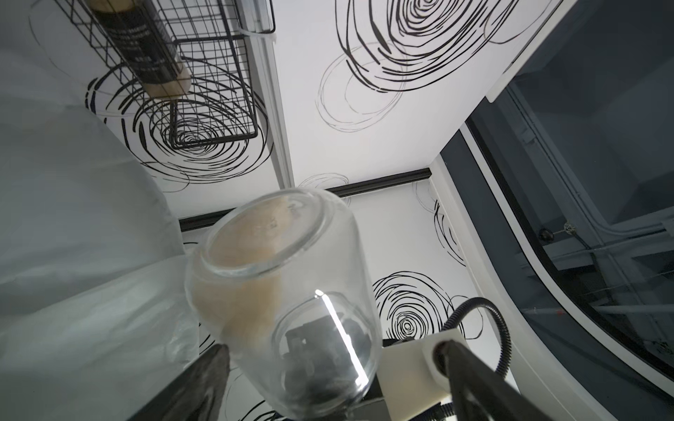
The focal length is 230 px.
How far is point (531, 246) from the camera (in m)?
1.622
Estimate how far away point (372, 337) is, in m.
0.129
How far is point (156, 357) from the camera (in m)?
0.215
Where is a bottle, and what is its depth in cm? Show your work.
Position in the image: (130, 21)
Opposite edges: (121, 55), (165, 29)
Apparent span = sqrt((165 - 121)^2 + (55 - 29)^2) = 51 px
Physical span: about 3.6 cm
Depth = focal length * physical span / apparent span = 230 * 3.6 / 51 = 16.2 cm
